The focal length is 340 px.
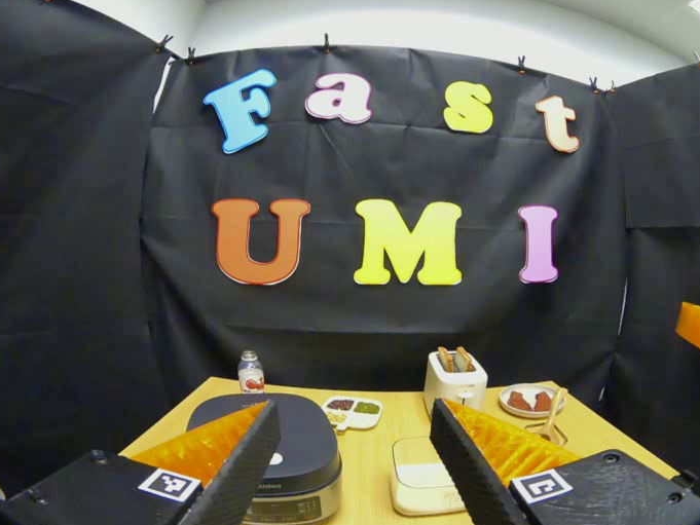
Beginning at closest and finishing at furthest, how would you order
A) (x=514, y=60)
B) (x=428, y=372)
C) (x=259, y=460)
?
(x=259, y=460) → (x=428, y=372) → (x=514, y=60)

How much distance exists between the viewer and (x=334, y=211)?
103.1 centimetres

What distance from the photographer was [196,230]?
3.300 feet

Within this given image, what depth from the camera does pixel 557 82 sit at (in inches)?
34.99

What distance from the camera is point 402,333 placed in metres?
1.011

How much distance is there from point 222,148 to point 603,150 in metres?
1.382

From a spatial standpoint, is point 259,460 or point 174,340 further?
point 174,340

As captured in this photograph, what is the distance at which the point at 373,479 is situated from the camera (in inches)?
19.12

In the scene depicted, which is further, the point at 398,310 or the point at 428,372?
the point at 398,310

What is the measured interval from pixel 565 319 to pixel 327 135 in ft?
3.580

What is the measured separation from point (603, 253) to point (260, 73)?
1449 mm

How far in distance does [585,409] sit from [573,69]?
4.649 feet

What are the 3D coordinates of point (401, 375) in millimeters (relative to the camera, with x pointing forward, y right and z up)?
(1001, 164, -418)

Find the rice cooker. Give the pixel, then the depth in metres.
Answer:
(288, 466), 0.307 metres

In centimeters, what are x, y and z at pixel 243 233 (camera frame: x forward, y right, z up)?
(102.2, -34.7, 10.6)

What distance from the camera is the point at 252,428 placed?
4.55 inches

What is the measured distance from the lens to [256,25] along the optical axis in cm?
101.3

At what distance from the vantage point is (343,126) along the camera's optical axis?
1.020 meters
